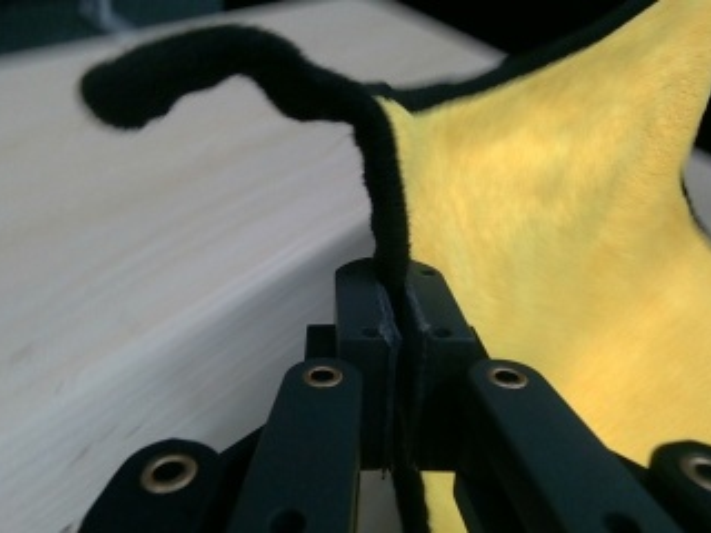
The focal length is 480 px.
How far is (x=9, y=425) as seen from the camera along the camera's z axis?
0.637 feet

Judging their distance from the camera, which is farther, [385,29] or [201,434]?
[385,29]

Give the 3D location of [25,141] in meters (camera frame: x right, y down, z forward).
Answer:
(-0.223, -0.085, 0.317)

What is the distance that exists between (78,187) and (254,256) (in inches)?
4.79

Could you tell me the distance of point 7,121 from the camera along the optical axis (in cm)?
32.7

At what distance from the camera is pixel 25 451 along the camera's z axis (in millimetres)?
189

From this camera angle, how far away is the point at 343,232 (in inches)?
12.53

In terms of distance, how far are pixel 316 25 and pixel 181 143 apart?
0.937ft

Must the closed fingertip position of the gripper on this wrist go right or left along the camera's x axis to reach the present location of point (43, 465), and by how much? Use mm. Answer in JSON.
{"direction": "left", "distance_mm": 131}

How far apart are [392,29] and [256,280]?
438 millimetres

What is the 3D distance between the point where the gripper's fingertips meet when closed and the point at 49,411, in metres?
0.172

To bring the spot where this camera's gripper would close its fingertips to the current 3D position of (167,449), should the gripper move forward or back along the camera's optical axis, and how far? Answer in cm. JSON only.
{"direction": "back", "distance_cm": 5.7}

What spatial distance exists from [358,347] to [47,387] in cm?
19.4

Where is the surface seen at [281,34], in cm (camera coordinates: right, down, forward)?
(-8.0, -25.0, 51.5)

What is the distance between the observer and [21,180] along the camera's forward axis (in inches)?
11.44

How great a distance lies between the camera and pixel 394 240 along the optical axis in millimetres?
97

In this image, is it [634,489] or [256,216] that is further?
[256,216]

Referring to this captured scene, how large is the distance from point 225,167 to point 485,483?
30.9 cm

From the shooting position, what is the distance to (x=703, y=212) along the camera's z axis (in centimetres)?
43.0

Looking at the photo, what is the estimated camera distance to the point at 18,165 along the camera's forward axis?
0.982 ft

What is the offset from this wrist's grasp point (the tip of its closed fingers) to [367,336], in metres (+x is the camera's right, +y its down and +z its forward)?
(-0.005, 0.004, -0.036)

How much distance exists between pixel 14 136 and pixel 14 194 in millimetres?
62

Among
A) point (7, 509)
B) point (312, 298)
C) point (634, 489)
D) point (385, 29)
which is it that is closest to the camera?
point (634, 489)

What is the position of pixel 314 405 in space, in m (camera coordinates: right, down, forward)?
(-0.005, 0.018, 0.063)

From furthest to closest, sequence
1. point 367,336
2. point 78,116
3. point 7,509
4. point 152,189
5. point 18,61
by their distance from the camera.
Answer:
point 18,61, point 78,116, point 152,189, point 7,509, point 367,336

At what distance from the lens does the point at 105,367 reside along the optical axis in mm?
220

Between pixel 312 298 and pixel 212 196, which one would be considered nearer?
pixel 312 298
